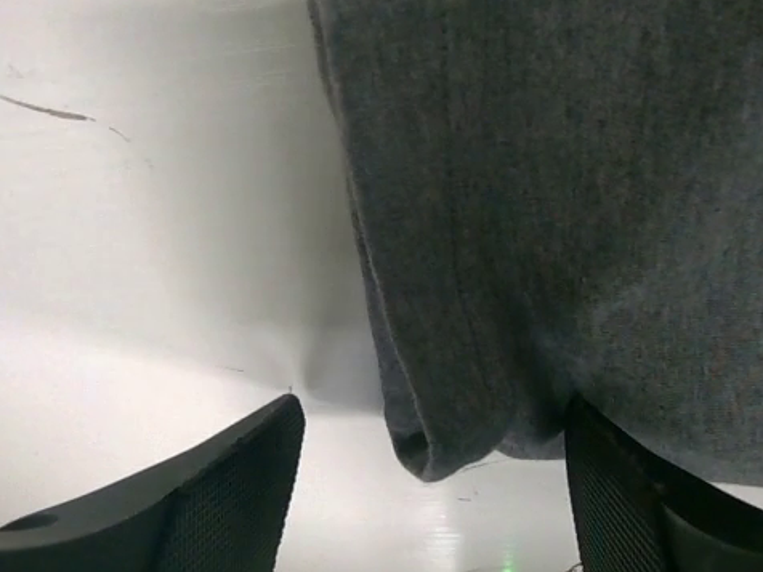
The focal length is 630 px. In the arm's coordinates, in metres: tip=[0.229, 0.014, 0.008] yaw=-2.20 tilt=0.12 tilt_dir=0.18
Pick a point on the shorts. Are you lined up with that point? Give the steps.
Shorts: pixel (441, 443)
Spot straight below the gripper: (429, 404)
Gap right in the picture: about 0.004 m
Gap up in the picture: about 0.004 m
Picture right, in the arm's axes = (cos(yaw), sin(yaw)) = (cos(-2.20), sin(-2.20)) = (-0.589, -0.808)
Picture up, in the arm's axes = (-sin(yaw), cos(yaw)) = (0.808, -0.589)
Move = gap right * picture right + gap up * picture up = 0.004 * (-0.589, -0.808) + 0.004 * (0.808, -0.589) = (0.001, -0.006) m
Goal = tip + move = (0.229, 0.014) + (0.001, -0.006) = (0.230, 0.008) m
Distance to move = sqrt(0.001^2 + (-0.006)^2) = 0.006 m
Lined up (within 0.02 m)? 0.006 < 0.02, so yes
